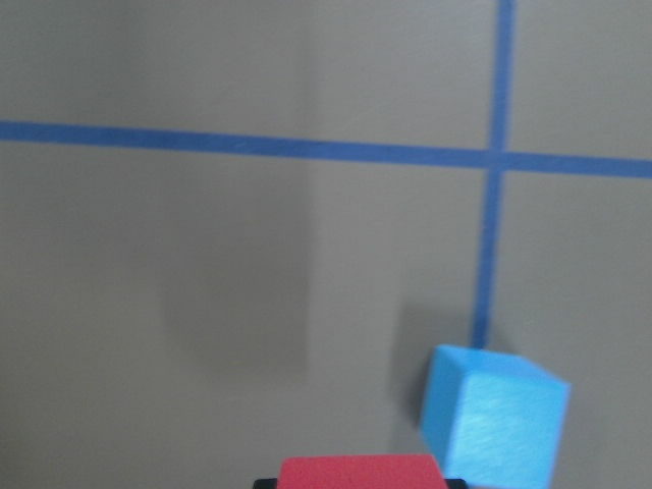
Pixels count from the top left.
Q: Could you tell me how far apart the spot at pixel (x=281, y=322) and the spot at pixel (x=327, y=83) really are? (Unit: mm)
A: Close to 138 mm.
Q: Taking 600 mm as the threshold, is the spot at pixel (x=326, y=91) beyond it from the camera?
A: No.
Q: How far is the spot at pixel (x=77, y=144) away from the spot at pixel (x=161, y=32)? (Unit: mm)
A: The distance is about 77 mm.
